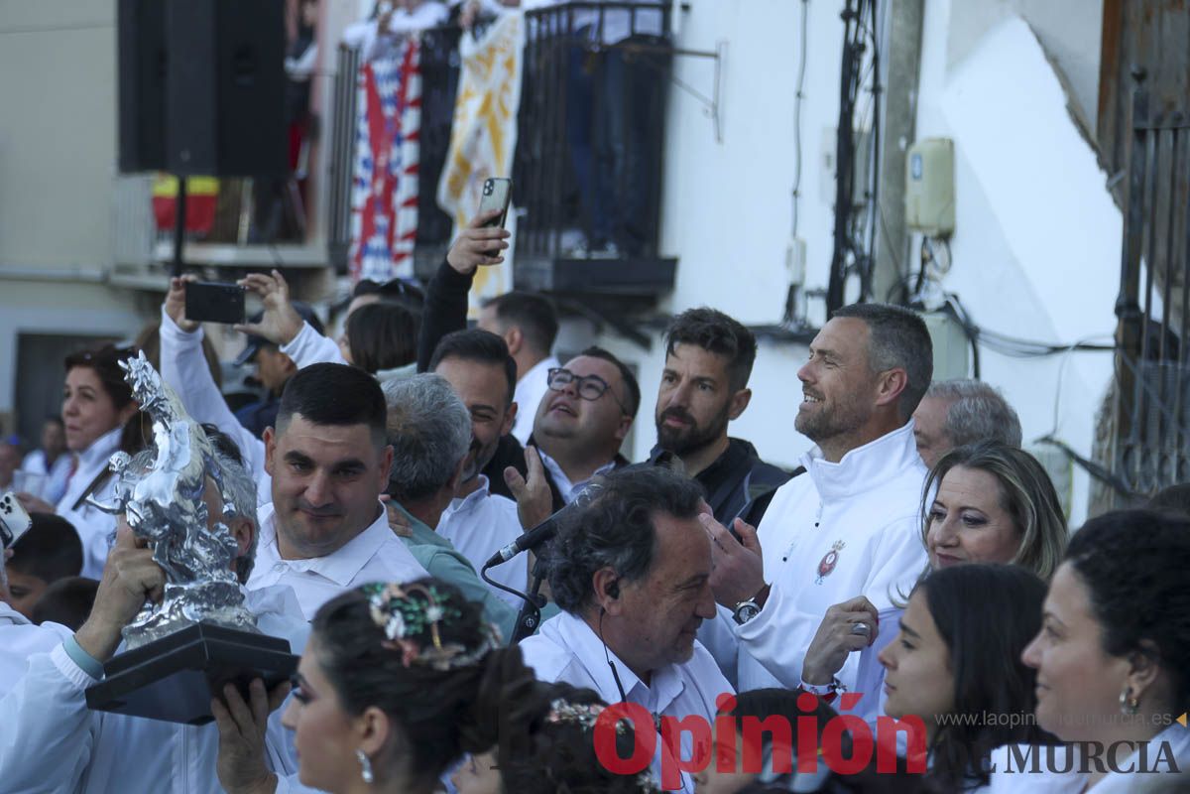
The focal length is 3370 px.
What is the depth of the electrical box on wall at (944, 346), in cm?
1438.3
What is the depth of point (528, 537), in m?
7.594
